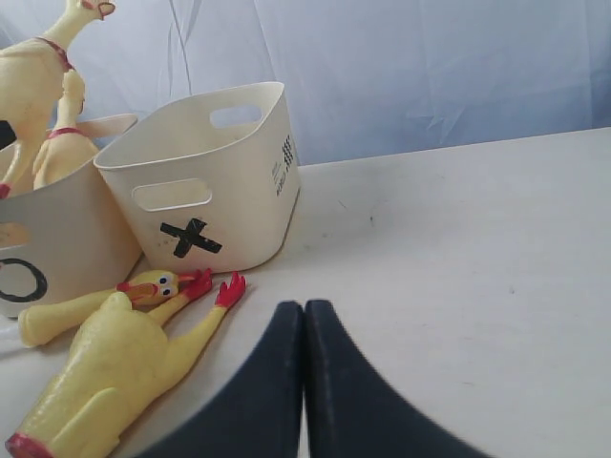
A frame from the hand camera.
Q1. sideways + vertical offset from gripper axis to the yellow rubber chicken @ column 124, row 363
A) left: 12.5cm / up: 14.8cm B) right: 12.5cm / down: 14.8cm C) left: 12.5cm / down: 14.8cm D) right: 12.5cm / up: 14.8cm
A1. C

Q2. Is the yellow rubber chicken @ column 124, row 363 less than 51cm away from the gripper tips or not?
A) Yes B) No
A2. A

